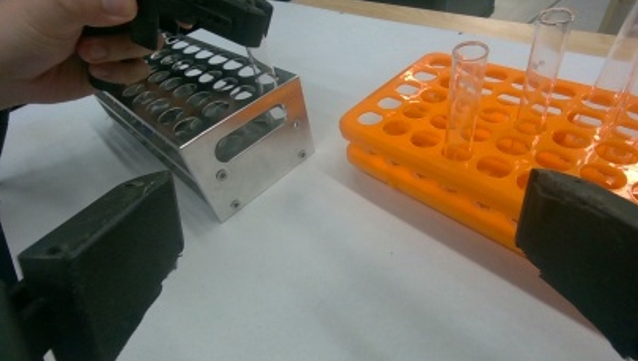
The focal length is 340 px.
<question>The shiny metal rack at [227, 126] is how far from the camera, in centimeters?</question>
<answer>around 22.8cm</answer>
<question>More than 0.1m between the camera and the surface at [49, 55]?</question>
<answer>yep</answer>
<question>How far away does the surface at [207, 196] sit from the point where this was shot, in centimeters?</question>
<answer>around 24.0cm</answer>
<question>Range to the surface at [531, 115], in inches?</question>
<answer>around 8.0in</answer>
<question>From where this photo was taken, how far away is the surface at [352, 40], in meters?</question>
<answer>around 0.457m</answer>
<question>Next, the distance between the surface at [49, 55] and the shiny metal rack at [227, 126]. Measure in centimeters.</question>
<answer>around 12.7cm</answer>
